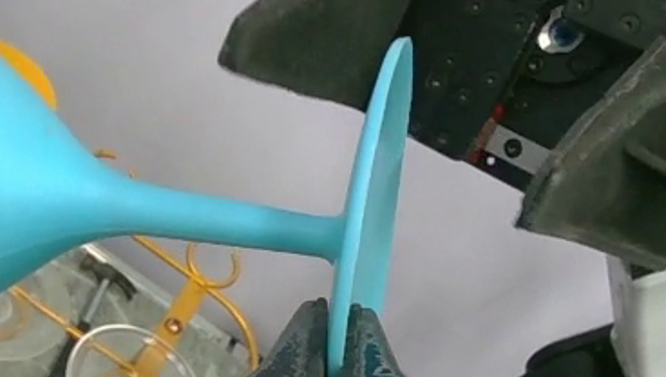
### Can you estimate how far the spot at x=64, y=93 is from the spot at x=209, y=319? In cm, please. Tell me briefly.
Around 30.4 cm.

### Farther one, the spot at x=576, y=109 or the spot at x=283, y=140? Answer in a sentence.
The more distant is the spot at x=283, y=140.

### What distance is the spot at x=64, y=93 from the camera at? In cm, please. Tell me briefly.
Estimated at 83.8 cm.

### What depth would a depth sensor at the camera report for the spot at x=605, y=24? In cm, please. Tell me briefly.
Maybe 22.6 cm.

### how far apart the spot at x=576, y=109 and the spot at x=605, y=24
In cm, please. Tell me briefly.
Just about 3.0 cm.

### Checking: how far is the spot at x=359, y=120 from my camera right now? In cm, please. Answer in a sentence.
I'd estimate 78.4 cm.

### Could you estimate how far the spot at x=209, y=319 is from the camera? In cm, please. Tell me briefly.
About 93.5 cm.

